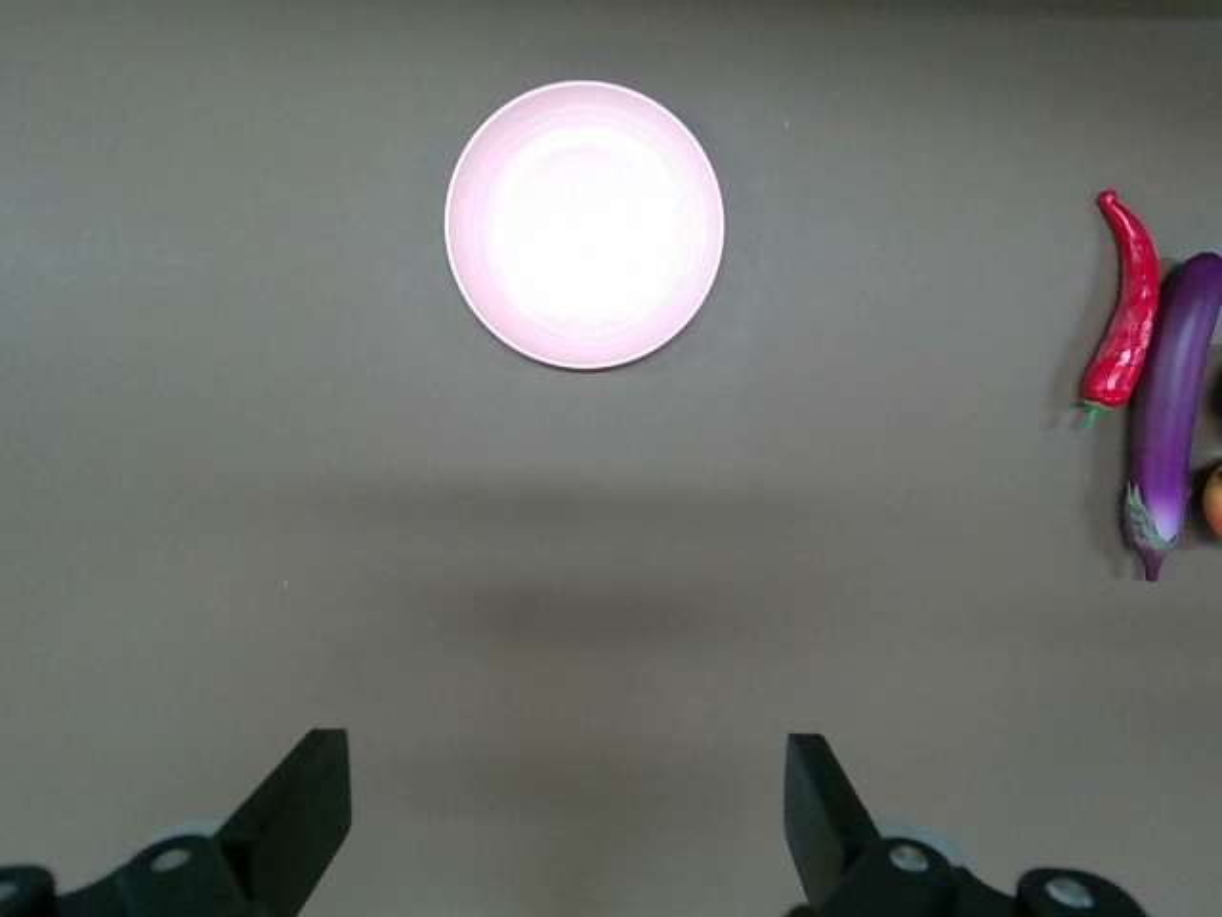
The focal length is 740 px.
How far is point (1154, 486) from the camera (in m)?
0.56
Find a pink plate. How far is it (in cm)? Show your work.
Position in the image: (583, 205)
Edge pixels: (584, 83), (584, 367)
Size in the image = 367 − 83 = 284 px
Physical size ≈ 19.8 cm
Distance = focal length × physical size / size in the image = 740 × 19.8 / 284 = 51.6 cm
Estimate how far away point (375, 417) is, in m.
0.56
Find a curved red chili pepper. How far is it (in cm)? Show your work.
Position in the image: (1117, 363)
Edge pixels: (1116, 405), (1130, 213)
Size in the image = √((1130 − 1116)² + (405 − 213)²) = 193 px
Physical size ≈ 14.3 cm
Distance = focal length × physical size / size in the image = 740 × 14.3 / 193 = 54.8 cm
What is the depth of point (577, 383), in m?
0.56
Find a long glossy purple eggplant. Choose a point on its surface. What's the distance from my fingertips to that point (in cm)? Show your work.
Where the fingertips would meet: at (570, 746), depth ≈ 16.4 cm
Long glossy purple eggplant: at (1169, 390), depth ≈ 54.9 cm
Ahead = object depth − fingertip depth = 54.9 − 16.4 = 38.5 cm
Right of the fingertips ≈ 42.4 cm
Down from the fingertips ≈ -11.9 cm
Total distance = √(ahead² + right² + down²) = √(38.5² + 42.4² + (-11.9)²) = 58.5 cm
